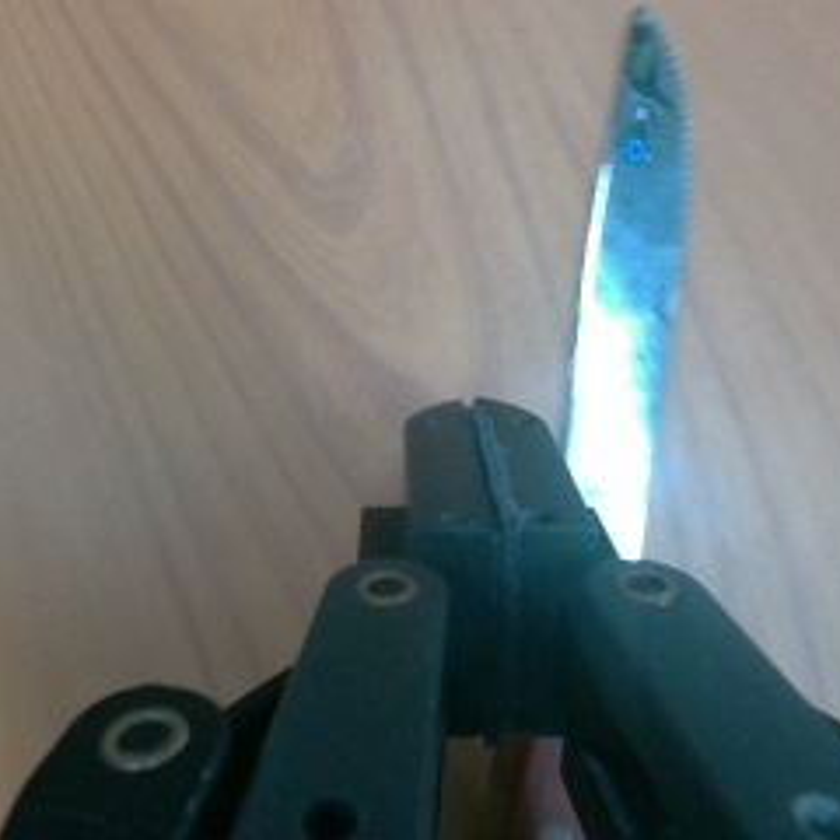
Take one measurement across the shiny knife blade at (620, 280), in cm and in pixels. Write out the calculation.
Real size ≈ 1.7 cm
Edge pixels: (581, 275), (678, 288)
Size in the image = √((678 - 581)² + (288 - 275)²) = 98 px
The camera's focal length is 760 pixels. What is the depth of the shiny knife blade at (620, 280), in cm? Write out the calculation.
Distance = focal length · real size / size in the image = 760 · 1.7 / 98 = 13.2 cm
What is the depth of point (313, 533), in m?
0.130
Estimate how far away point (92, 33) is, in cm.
15.3
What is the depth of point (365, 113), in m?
0.143
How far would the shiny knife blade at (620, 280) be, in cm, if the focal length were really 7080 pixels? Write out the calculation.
Distance = focal length · real size / size in the image = 7080 · 1.7 / 98 = 122.8 cm
